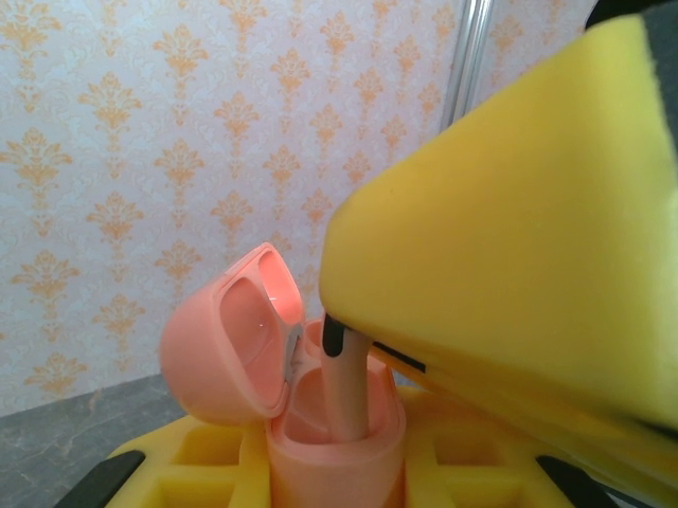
The straight-line distance between the coral-pink pebble-shaped plastic charging case seen at 337,450 and point 131,153 is 0.478 m.
Point 397,457 lies at roughly 0.064 m from the camera.
Taking depth into account, point 148,268 and point 69,211 are 0.111 m apart.
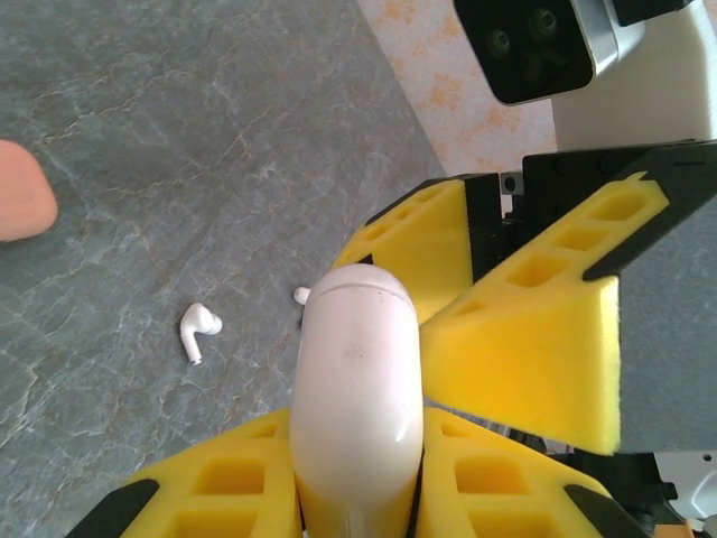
The straight-line distance between point 40,266 and the white pebble-shaped charging case seen at 359,381 is 0.204 m.
Point 351,58 lies at roughly 0.526 m from the camera.
Taking depth into account, point 475,75 and point 43,396 are 0.634 m apart.
